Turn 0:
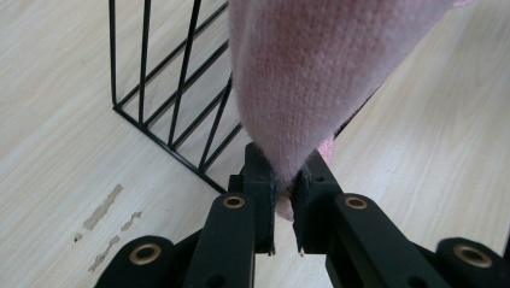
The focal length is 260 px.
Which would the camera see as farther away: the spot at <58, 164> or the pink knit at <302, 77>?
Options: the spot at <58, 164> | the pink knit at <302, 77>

the spot at <58, 164>

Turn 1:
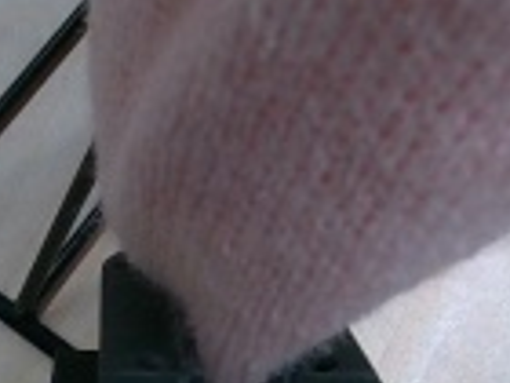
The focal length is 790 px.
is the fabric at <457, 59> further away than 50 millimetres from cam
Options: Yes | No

Yes

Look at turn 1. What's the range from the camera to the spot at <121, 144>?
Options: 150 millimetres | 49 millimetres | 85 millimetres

85 millimetres

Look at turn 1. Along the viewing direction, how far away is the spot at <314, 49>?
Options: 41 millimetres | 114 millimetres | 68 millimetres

68 millimetres

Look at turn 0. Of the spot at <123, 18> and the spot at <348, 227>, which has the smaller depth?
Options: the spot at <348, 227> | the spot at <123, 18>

the spot at <348, 227>

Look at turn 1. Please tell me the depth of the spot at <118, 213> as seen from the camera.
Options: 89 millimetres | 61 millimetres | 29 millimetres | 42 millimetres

89 millimetres

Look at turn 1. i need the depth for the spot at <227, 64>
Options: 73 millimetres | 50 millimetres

73 millimetres

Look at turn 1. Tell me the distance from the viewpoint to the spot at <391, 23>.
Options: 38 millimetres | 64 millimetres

64 millimetres

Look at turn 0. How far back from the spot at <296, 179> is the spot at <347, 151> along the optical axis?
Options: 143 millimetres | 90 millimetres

143 millimetres

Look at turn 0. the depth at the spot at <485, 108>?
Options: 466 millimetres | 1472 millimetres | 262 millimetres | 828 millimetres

262 millimetres

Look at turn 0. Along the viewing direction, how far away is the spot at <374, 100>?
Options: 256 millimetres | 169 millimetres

256 millimetres

